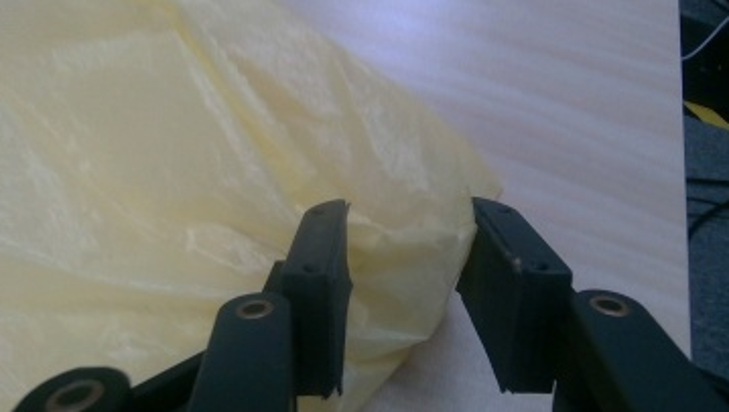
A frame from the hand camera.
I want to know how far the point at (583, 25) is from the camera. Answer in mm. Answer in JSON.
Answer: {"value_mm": 184}
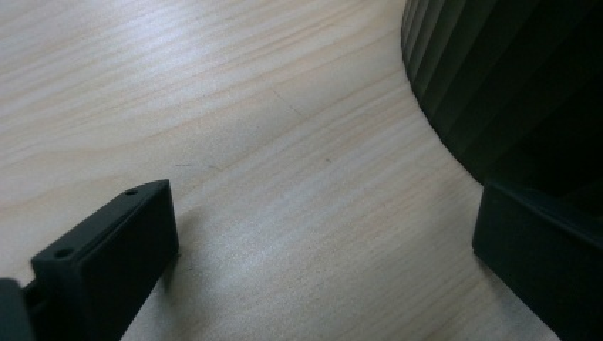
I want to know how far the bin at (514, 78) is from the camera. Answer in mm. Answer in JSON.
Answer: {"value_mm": 77}
